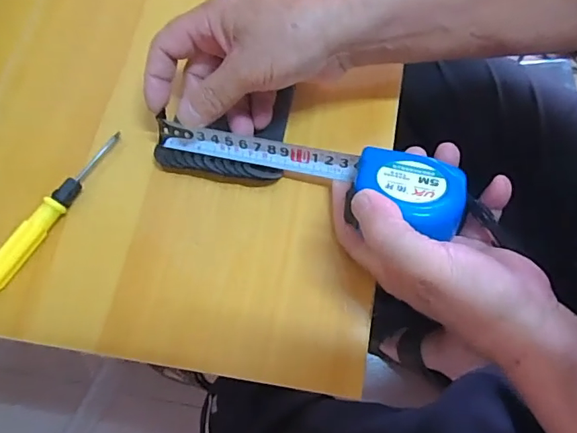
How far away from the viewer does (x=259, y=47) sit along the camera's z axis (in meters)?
0.300

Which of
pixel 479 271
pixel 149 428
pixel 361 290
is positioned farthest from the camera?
pixel 149 428

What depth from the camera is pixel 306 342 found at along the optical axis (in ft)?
1.033

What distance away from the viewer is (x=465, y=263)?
24.6cm

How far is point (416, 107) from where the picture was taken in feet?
1.645

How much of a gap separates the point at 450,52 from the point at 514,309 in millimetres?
175

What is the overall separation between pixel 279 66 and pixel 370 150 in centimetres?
7.7

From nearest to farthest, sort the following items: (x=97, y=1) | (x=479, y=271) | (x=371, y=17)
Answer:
(x=479, y=271), (x=371, y=17), (x=97, y=1)

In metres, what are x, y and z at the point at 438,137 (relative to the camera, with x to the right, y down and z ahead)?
(0.153, -0.081, 0.499)

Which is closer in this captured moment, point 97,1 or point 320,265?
point 320,265

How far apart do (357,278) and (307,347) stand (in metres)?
0.055

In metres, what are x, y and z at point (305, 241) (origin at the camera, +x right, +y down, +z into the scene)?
(0.012, 0.017, 0.337)

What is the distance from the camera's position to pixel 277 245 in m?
0.338

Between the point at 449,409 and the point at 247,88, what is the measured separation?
0.872 ft

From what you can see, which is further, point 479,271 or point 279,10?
point 279,10

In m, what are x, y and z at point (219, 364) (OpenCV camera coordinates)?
(-0.042, 0.092, 0.312)

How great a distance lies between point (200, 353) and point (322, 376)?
77 mm

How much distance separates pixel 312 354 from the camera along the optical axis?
0.312 meters

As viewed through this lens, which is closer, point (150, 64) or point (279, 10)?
point (279, 10)

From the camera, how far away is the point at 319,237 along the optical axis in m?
0.337

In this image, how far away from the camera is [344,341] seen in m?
0.313

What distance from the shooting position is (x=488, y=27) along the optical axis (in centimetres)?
30.6

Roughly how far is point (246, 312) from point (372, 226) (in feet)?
0.363
